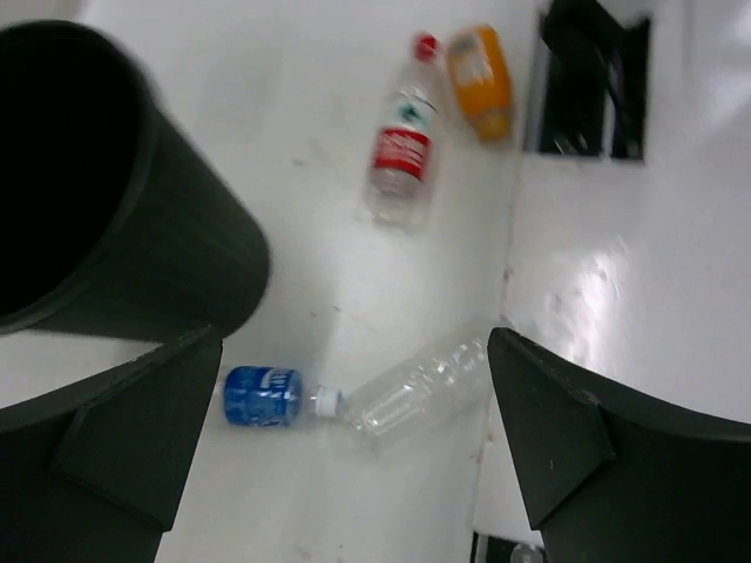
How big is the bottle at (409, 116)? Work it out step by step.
Actual span ≈ 22.9 cm
Edges: (389, 223), (426, 35)
Apparent span = sqrt((426 - 389)^2 + (223 - 35)^2) = 192 px
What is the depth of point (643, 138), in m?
0.502
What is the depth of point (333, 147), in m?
0.570
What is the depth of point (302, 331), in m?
0.519
